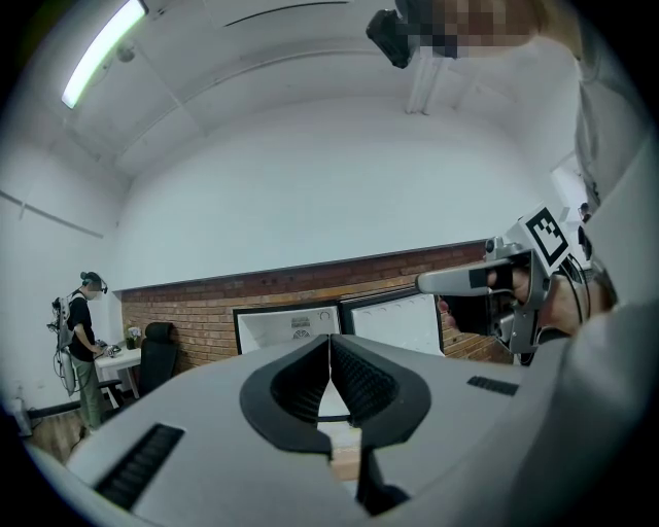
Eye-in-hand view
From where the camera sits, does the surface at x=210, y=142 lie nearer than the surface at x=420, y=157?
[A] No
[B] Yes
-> A
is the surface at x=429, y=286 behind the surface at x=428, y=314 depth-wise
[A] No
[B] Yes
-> A
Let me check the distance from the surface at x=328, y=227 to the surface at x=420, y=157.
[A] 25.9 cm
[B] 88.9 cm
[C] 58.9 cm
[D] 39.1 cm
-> B
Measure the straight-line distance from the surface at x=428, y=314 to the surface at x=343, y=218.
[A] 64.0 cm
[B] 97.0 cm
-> A
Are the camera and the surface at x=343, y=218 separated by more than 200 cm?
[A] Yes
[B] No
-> B
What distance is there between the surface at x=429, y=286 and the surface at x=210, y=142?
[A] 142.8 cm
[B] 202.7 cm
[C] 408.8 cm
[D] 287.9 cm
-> B
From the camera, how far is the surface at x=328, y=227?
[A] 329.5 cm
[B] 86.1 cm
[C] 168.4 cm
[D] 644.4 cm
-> B
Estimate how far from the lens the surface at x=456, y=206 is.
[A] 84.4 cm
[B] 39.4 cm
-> A
